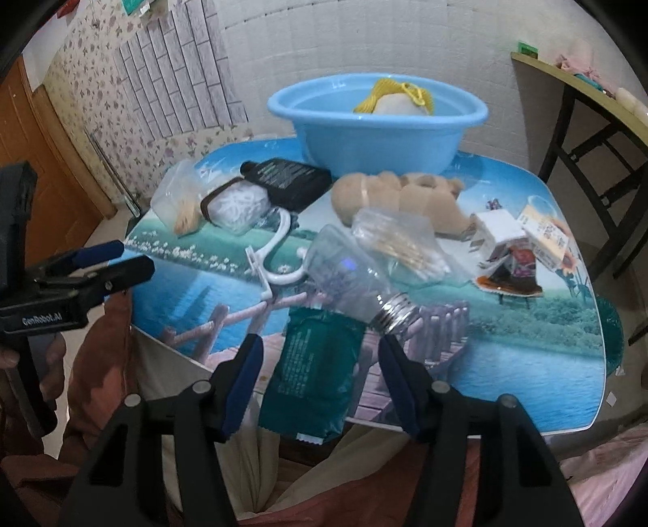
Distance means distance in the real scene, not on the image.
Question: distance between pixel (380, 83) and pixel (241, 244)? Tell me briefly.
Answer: 23.2 centimetres or so.

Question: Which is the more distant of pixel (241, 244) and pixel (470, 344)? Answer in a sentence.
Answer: Pixel (241, 244) is further.

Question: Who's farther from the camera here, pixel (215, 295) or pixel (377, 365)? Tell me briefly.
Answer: Farther: pixel (215, 295)

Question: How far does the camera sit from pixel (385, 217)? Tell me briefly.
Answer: Depth: 16.9 centimetres.

